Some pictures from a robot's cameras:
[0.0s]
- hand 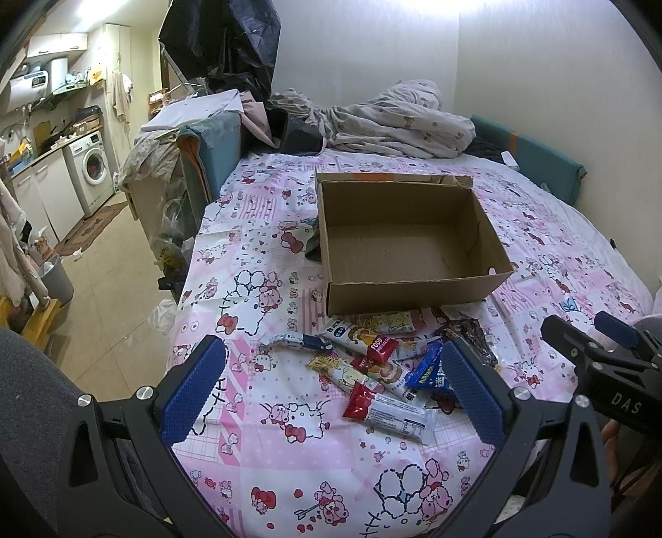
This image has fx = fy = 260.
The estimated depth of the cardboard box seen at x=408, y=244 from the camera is 0.454 m.
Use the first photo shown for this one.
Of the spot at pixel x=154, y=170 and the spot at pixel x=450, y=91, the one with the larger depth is the spot at pixel x=450, y=91.
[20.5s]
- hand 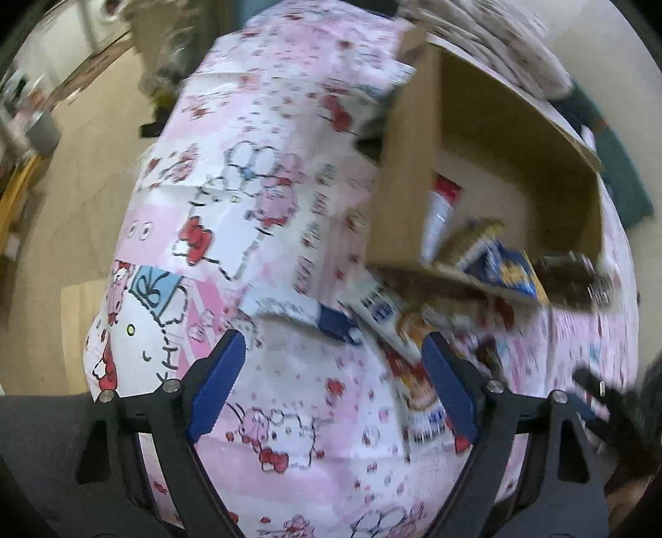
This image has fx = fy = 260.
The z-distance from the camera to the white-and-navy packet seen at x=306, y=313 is 0.173 m.
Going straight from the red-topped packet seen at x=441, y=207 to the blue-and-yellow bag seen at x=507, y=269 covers 0.098 m.
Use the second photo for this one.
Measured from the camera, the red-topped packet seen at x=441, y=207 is 0.224 m away.
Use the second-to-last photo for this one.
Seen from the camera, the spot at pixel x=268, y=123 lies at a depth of 0.999 m.
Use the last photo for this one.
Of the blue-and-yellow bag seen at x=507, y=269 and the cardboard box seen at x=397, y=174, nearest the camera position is the cardboard box.
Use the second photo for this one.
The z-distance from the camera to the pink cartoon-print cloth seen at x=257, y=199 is 0.213 m.
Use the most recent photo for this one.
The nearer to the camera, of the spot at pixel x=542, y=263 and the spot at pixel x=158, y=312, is the spot at pixel x=158, y=312.
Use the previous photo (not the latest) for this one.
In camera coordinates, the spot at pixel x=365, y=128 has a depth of 1.054 m.
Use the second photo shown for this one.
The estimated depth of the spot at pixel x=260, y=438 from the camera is 0.154 m.
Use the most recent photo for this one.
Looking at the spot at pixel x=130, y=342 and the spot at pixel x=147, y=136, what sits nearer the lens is the spot at pixel x=130, y=342.
